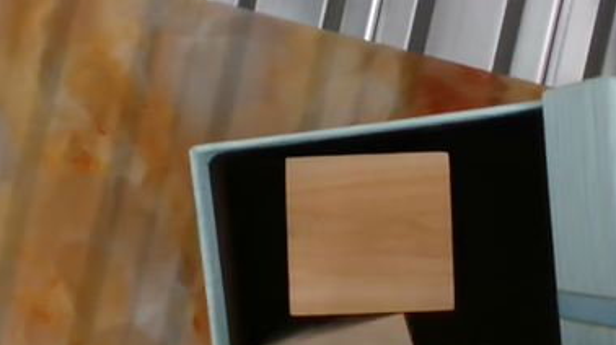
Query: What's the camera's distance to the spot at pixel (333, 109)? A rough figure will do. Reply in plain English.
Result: It's roughly 13in from the lens.
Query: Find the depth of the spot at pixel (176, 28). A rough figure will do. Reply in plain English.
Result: Estimated at 13in.
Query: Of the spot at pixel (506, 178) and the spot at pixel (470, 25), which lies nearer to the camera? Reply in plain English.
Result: Pretty sure it's the spot at pixel (506, 178).
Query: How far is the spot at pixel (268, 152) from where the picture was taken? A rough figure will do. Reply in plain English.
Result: The depth is 11in.
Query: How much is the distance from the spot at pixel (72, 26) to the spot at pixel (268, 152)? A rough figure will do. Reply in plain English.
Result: It's about 5in.
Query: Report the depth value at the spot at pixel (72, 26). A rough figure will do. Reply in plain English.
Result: The spot at pixel (72, 26) sits about 14in away.
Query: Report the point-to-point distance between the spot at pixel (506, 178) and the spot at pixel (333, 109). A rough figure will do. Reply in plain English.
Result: Just about 4in.
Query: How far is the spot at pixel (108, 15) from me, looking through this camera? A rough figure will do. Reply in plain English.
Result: Roughly 14in from the viewpoint.
